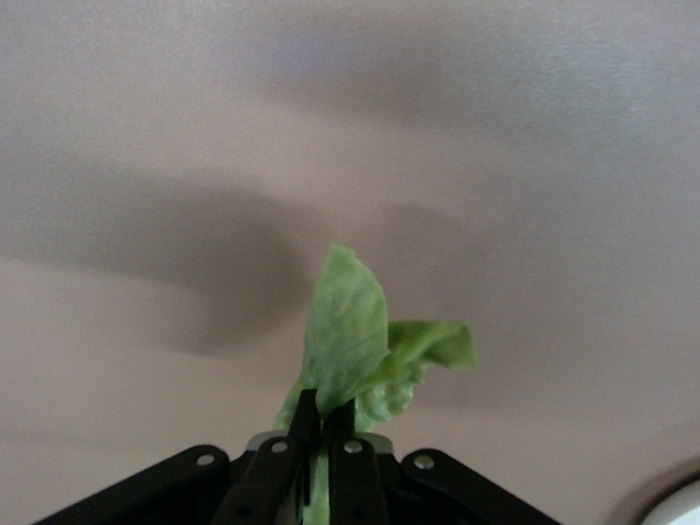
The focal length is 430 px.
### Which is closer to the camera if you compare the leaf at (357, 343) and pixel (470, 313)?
leaf at (357, 343)

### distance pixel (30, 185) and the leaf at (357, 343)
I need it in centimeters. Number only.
17

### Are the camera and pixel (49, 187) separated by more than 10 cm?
yes

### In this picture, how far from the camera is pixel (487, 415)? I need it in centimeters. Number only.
30

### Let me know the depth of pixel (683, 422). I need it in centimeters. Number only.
32

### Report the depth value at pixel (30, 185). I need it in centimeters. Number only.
19

